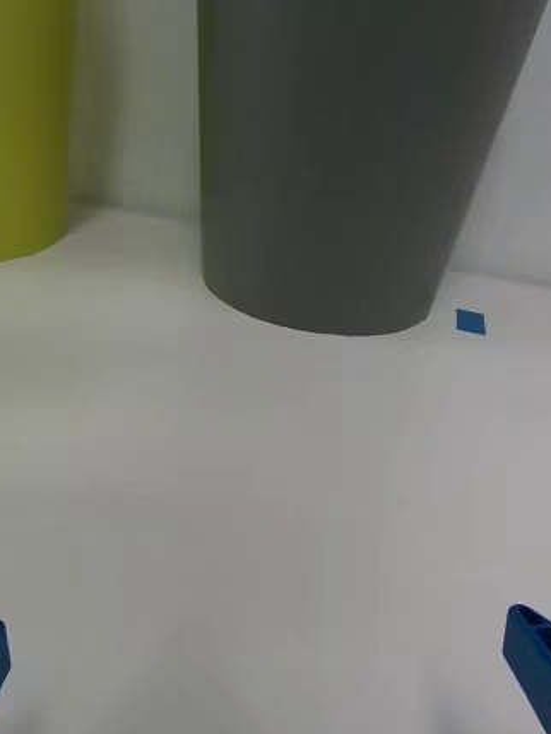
Find the distance between the gray bin at (365, 96) and the surface at (141, 151). (Unit: centimetres)
Answer:
26.2 centimetres
Find the distance between the surface at (262, 149) and the surface at (536, 291). (Unit: centimetres)
Answer:
27.3 centimetres
Find the distance between the surface at (461, 165) and the surface at (245, 139). (Unit: centimetres)
Answer:
11.7 centimetres
Find the distance between the surface at (16, 690) and the surface at (31, 413). (Unit: centimetres)
Answer:
14.2 centimetres
